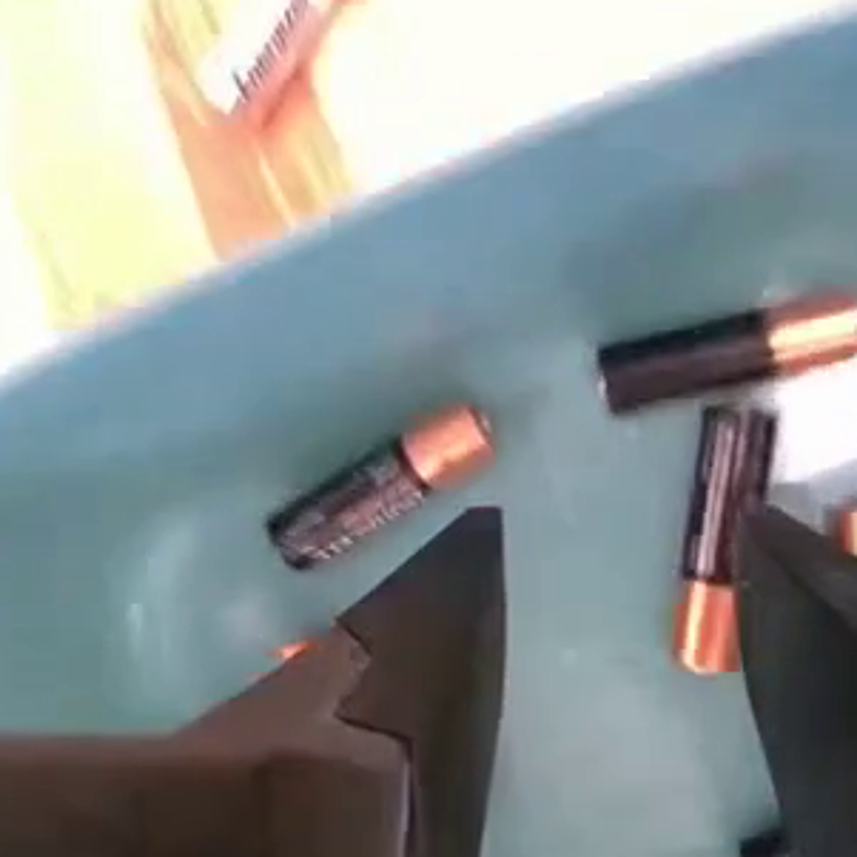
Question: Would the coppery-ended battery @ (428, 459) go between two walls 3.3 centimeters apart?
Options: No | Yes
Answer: Yes

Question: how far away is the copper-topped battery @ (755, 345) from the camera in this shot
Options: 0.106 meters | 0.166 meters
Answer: 0.166 meters

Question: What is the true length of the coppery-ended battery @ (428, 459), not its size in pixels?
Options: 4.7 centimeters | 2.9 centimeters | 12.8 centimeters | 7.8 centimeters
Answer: 4.7 centimeters

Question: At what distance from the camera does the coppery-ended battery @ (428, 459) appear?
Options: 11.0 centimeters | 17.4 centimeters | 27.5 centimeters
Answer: 17.4 centimeters

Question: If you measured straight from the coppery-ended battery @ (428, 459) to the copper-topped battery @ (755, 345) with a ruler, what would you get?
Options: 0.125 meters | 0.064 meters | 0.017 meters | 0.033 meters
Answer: 0.064 meters

